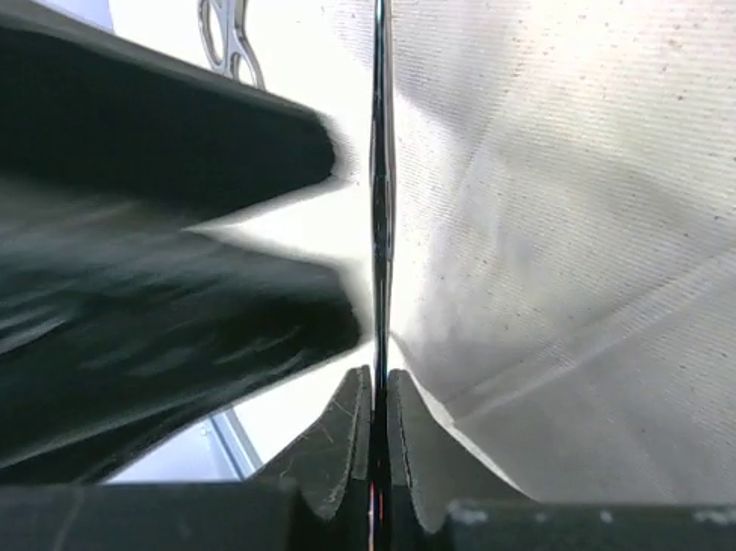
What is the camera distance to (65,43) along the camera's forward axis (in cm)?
7.9

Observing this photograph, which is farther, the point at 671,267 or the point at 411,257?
the point at 411,257

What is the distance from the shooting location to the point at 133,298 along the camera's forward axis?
64 mm

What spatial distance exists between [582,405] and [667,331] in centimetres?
2.5

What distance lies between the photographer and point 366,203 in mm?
148

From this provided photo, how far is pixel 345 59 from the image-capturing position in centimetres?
13.6

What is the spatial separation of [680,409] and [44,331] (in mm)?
81

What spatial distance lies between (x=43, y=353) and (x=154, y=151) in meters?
0.037

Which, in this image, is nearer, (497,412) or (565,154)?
(565,154)

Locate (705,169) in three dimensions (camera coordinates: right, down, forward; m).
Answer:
(0.039, -0.012, 0.068)

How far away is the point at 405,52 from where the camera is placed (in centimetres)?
11.4

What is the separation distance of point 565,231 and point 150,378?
0.205 feet

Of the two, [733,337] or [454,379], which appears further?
[454,379]

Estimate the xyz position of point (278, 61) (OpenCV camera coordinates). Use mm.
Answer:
(-25, -59, 169)

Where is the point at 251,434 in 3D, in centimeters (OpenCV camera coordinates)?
(-8.3, 11.4, 42.2)

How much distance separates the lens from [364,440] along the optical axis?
0.322 feet

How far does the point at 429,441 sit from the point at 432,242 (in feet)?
0.152

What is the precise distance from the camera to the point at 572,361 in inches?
3.87

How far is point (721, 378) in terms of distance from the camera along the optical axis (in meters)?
0.073

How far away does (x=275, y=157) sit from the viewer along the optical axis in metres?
0.097

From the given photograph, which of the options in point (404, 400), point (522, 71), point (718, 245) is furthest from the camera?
point (404, 400)

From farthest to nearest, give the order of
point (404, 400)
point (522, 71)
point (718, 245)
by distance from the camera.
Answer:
1. point (404, 400)
2. point (522, 71)
3. point (718, 245)

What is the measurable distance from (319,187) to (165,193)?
0.025 meters
